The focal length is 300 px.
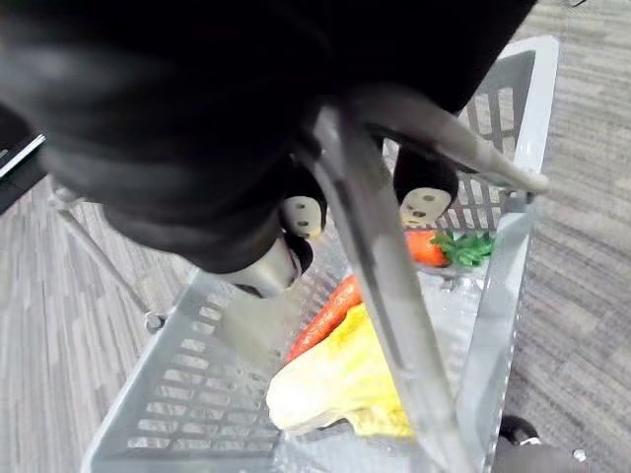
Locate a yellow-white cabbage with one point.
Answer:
(340, 389)

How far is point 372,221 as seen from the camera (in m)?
0.066

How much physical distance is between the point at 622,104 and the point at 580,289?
1.600 ft

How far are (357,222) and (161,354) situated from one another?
24.5 cm

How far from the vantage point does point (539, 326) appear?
1.708ft

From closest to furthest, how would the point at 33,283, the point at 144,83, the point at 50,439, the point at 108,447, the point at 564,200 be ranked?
the point at 144,83 < the point at 108,447 < the point at 564,200 < the point at 50,439 < the point at 33,283

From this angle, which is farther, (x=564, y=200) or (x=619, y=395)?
(x=564, y=200)

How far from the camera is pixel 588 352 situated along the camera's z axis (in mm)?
477

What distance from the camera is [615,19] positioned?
79.6cm

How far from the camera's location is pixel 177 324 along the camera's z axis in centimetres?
26.3

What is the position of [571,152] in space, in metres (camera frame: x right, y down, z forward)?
(0.582, -0.213, 0.656)

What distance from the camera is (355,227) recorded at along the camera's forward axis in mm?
67

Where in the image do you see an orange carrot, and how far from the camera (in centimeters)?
[325, 315], 34.8 centimeters

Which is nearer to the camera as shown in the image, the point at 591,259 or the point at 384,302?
the point at 384,302

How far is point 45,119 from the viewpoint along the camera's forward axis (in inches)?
1.82

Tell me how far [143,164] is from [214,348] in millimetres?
250

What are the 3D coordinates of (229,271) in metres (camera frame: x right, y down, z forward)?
(-0.023, 0.007, 0.086)

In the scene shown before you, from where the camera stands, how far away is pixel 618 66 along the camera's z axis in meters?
0.719

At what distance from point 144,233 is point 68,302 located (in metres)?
1.301
